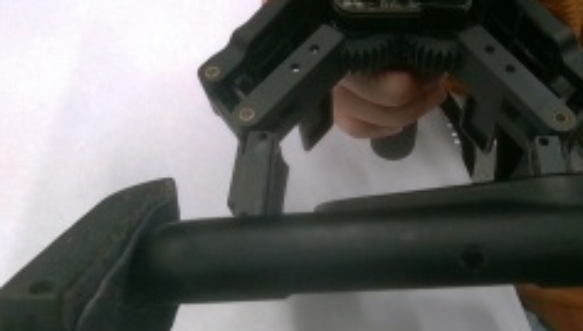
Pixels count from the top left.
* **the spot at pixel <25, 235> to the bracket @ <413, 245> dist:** 233 millimeters
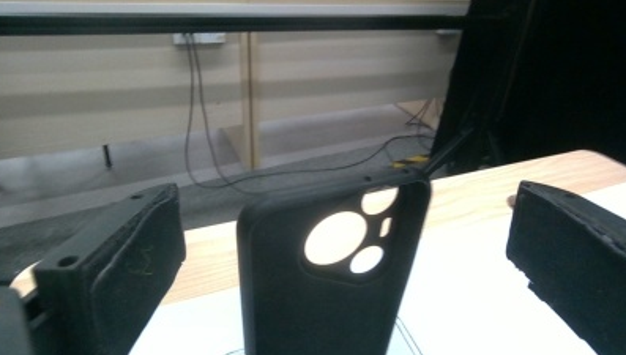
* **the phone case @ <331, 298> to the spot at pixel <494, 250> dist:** 251 millimeters
